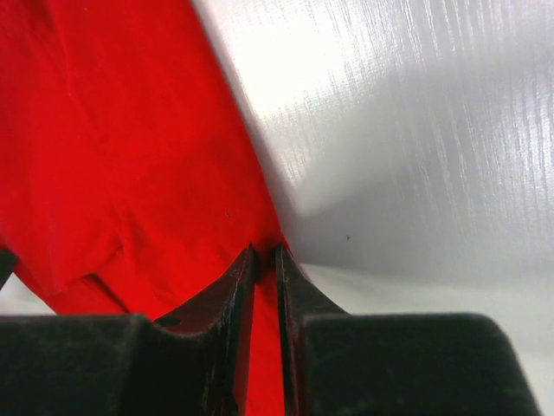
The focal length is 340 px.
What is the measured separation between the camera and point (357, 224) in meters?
0.126

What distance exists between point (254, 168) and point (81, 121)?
8.6 centimetres

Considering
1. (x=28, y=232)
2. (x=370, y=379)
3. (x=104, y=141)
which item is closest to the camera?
(x=370, y=379)

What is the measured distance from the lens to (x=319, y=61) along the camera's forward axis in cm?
10.4

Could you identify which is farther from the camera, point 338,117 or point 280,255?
point 280,255

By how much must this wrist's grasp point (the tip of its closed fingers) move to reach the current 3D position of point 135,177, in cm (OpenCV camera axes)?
(-5.9, -3.4, 0.3)

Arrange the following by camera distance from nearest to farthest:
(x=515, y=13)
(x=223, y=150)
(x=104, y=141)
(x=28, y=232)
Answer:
(x=515, y=13) < (x=223, y=150) < (x=104, y=141) < (x=28, y=232)

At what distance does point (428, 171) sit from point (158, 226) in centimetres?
12.2

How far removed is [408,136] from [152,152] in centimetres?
10.0

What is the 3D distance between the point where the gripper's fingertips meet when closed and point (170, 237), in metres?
0.050

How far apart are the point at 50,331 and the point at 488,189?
4.36 inches

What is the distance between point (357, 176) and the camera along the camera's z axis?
0.117m

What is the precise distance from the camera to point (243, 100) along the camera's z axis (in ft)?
0.397

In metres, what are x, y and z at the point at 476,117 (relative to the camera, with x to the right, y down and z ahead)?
(0.055, -0.026, 0.094)

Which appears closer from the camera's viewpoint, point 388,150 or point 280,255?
point 388,150

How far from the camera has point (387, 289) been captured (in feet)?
0.443

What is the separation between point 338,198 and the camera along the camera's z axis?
12.4 cm

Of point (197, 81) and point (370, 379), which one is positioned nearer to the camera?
point (370, 379)

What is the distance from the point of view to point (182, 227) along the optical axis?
16.0cm

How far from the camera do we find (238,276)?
10.7 centimetres

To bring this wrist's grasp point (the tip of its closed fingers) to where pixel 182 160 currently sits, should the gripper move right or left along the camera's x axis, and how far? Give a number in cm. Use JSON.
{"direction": "left", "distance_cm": 3.3}

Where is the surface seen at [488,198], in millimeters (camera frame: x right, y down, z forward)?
(64, -3, 103)

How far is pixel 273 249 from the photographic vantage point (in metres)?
0.144

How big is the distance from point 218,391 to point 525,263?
101mm

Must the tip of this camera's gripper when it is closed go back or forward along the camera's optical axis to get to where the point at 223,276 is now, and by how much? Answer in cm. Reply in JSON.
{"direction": "back", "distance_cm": 4.1}

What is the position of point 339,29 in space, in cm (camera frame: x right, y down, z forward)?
(1.7, -5.2, 9.7)

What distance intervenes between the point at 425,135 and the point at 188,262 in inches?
4.89
